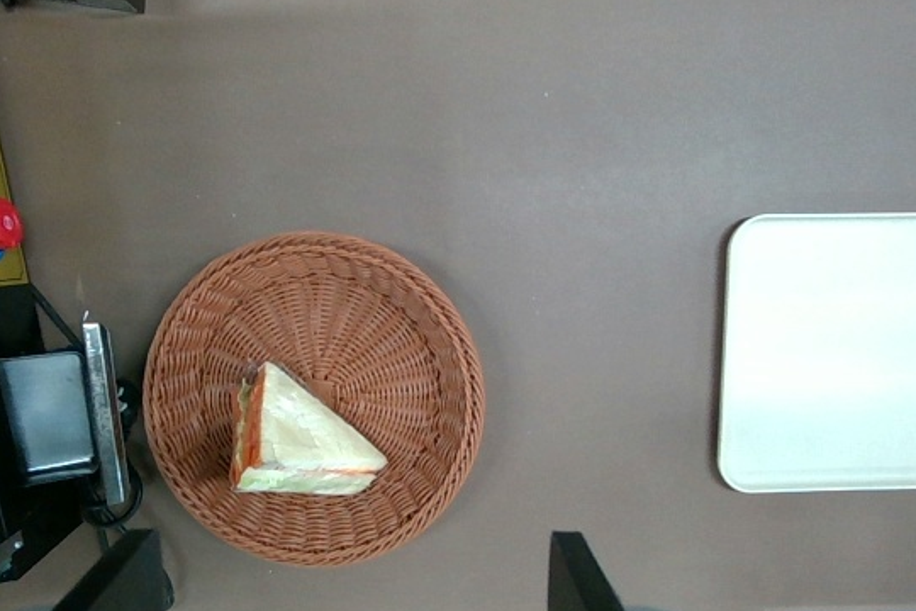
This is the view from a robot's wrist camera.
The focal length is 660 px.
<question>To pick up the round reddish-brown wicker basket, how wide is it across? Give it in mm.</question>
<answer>About 290 mm.</answer>
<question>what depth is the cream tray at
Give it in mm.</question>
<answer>About 623 mm.</answer>
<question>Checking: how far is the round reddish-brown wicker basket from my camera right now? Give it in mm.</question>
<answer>About 590 mm.</answer>
